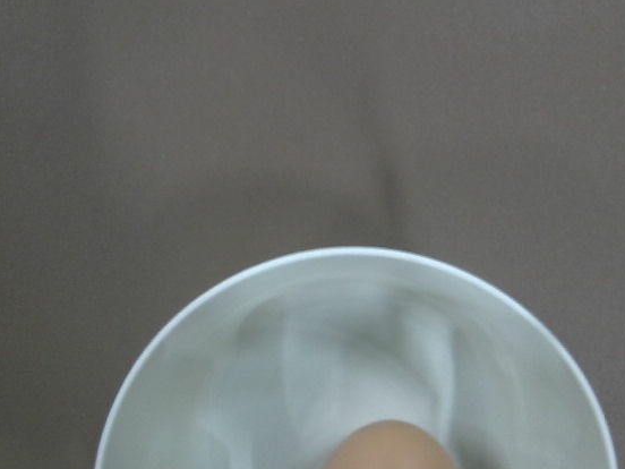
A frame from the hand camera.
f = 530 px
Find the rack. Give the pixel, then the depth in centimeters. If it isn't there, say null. null
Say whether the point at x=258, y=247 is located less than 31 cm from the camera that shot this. Yes.
